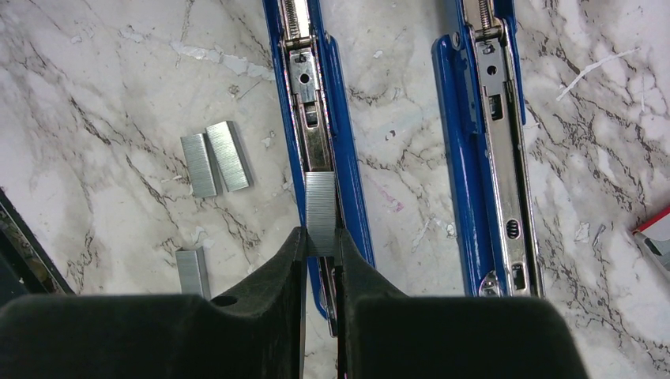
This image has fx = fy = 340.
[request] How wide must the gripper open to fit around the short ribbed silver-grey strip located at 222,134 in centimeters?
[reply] 1.4 cm
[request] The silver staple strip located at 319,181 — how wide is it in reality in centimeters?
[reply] 1.2 cm
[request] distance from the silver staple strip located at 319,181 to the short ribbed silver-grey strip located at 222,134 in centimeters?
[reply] 6.2 cm
